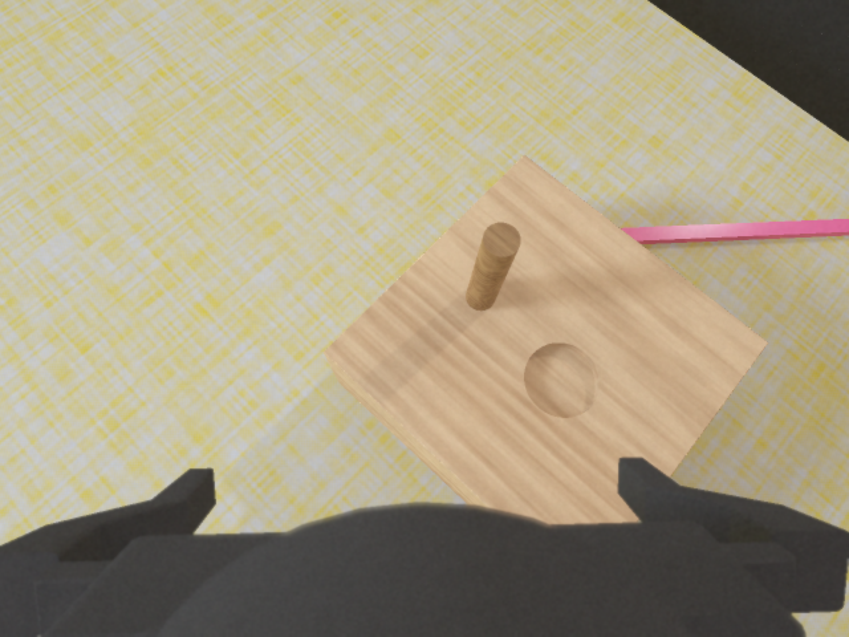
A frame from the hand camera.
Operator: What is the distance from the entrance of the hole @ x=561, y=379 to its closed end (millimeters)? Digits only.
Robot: 6
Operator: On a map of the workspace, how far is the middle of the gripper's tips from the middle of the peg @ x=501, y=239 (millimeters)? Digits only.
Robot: 94
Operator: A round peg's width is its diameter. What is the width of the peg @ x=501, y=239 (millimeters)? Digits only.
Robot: 14
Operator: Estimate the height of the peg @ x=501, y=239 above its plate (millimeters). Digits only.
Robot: 61
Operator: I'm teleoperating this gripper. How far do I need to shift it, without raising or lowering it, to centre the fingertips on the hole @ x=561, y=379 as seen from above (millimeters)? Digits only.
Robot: 84
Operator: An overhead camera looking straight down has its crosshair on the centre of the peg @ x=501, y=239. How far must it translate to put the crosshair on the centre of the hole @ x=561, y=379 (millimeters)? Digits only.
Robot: 54
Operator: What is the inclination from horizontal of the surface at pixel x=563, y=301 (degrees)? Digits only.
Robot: 0
